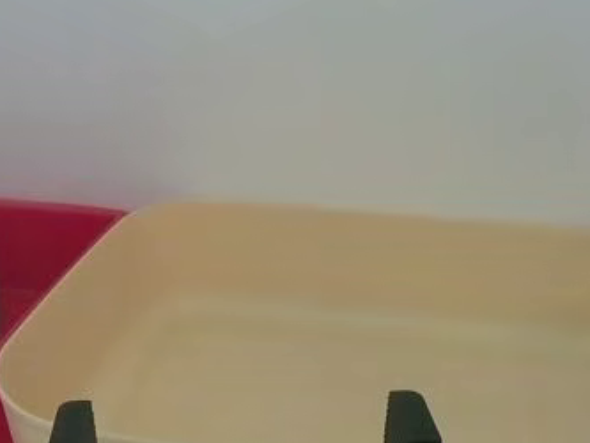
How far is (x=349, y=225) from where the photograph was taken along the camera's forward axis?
0.42m

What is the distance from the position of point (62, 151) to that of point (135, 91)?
0.07m

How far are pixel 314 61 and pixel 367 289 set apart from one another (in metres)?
0.14

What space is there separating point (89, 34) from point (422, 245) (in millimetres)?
235

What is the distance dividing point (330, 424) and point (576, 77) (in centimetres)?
21.5

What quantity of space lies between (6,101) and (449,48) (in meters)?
0.28

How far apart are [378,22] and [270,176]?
0.11 metres

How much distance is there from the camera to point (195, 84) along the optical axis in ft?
1.36

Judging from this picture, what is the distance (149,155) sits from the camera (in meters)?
0.44

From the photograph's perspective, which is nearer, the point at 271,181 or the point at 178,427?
the point at 178,427

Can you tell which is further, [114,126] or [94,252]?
[114,126]

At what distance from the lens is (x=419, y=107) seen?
0.40 meters

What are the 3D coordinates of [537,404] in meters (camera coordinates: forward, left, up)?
(0.381, -0.126, -0.097)

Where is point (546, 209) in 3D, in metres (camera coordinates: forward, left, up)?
(0.404, -0.136, 0.006)

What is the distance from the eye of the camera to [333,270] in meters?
0.43

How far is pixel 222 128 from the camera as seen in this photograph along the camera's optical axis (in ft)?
1.39

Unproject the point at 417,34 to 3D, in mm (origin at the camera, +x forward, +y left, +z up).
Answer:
(382, -62, 97)

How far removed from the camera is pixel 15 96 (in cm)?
44.3

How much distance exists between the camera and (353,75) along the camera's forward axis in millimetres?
397

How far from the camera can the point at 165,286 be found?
0.43 m
